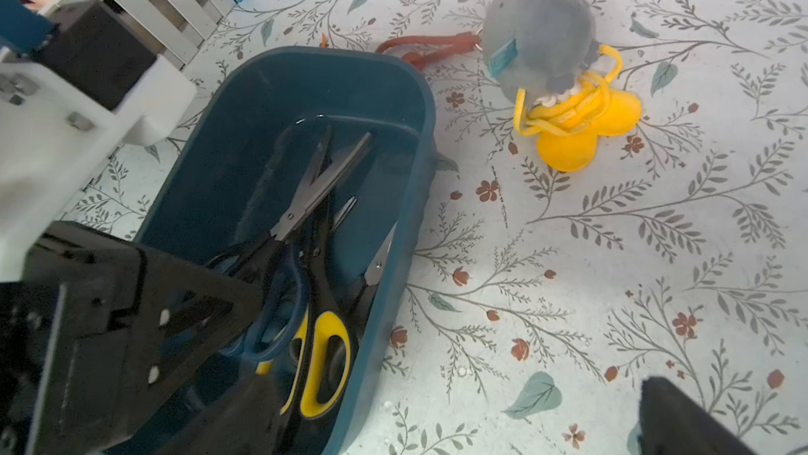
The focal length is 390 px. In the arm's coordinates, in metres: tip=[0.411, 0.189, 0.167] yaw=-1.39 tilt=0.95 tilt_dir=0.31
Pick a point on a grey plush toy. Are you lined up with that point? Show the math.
Grey plush toy: at (539, 32)
Going straight down, the gripper lands at: (501, 397)
Gap right in the image ≈ 0.039 m
Gap up in the image ≈ 0.191 m
Image right, in the arm's axes = (cos(yaw), sin(yaw)) = (cos(-1.39), sin(-1.39)) = (0.180, -0.984)
Image up, in the arm's axes = (-sin(yaw), cos(yaw)) = (0.984, 0.180)
Move = gap right × image right + gap up × image up = 0.039 × (0.180, -0.984) + 0.191 × (0.984, 0.180) = (0.195, -0.004) m
New position = tip + move = (0.411, 0.189) + (0.195, -0.004) = (0.606, 0.185) m
Distance to move = √(0.195² + (-0.004)²) = 0.195 m
Lined up (within 0.02 m)? 0.195 ≥ 0.02, so no
